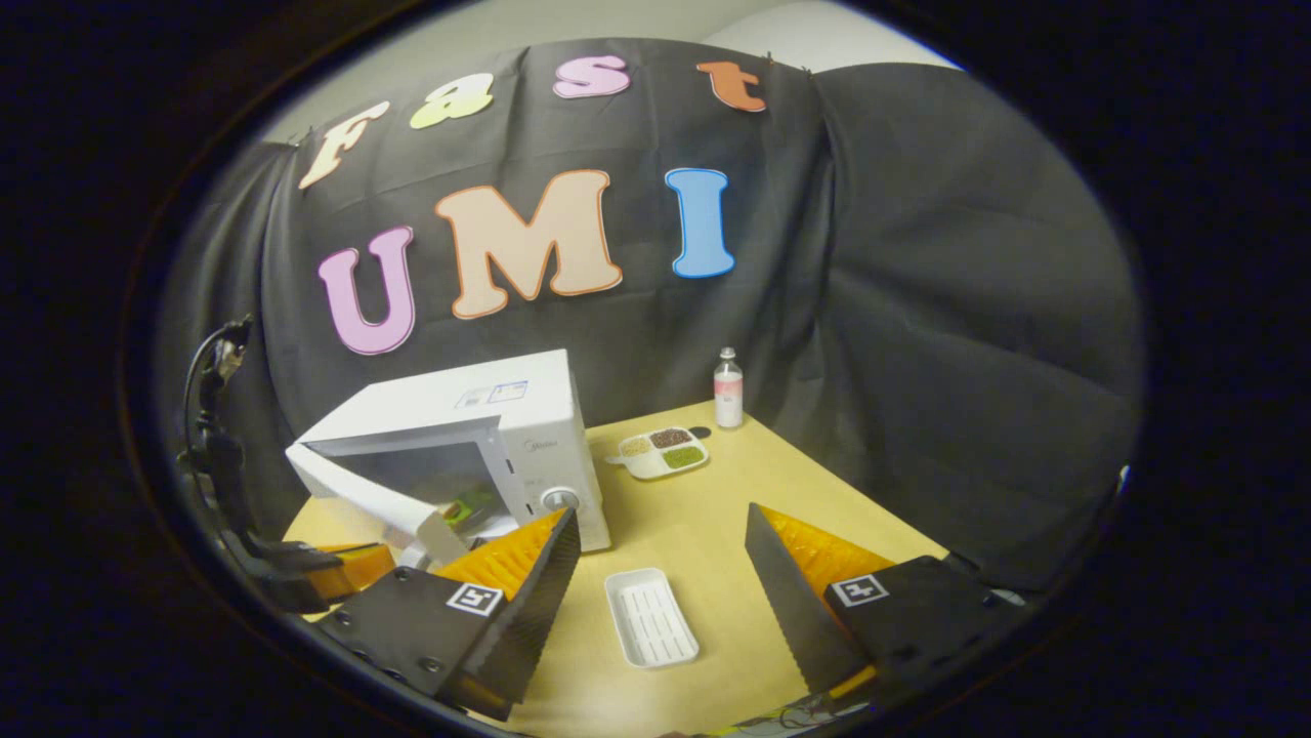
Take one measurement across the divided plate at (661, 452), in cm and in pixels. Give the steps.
Actual size ≈ 17.0 cm
Opposite edges: (614, 464), (700, 443)
Size in pixels = √((700 − 614)² + (464 − 443)²) = 89 px
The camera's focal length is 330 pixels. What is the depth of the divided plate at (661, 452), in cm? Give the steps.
Distance = focal length × actual size ÷ size in pixels = 330 × 17.0 ÷ 89 = 63.0 cm
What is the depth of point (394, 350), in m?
0.547
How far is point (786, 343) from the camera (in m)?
0.843
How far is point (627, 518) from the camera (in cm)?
45.6
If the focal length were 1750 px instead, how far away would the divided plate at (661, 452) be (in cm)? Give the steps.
Distance = focal length × actual size ÷ size in pixels = 1750 × 17.0 ÷ 89 = 334.3 cm
